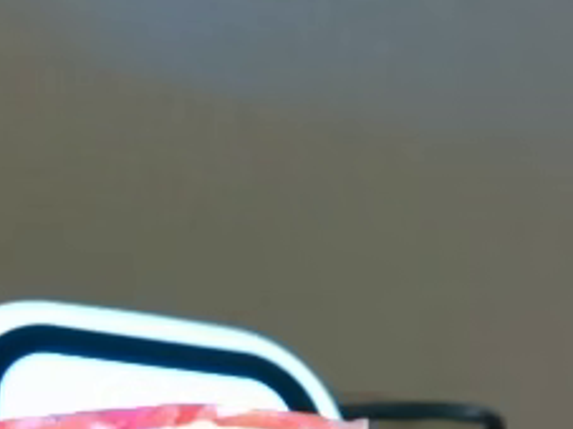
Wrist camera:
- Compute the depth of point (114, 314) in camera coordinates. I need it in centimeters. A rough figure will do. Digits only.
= 17
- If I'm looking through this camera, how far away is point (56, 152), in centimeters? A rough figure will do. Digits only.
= 21
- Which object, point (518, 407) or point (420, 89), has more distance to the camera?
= point (518, 407)
